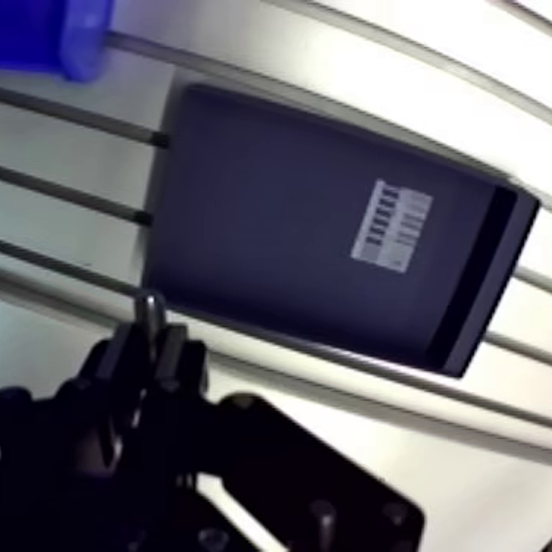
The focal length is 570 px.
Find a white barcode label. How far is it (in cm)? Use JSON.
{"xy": [398, 207], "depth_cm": 32.1}
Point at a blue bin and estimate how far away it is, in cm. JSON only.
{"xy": [21, 35], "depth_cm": 28.0}
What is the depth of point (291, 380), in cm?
38.2
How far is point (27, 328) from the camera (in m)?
0.36
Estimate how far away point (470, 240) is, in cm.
32.7
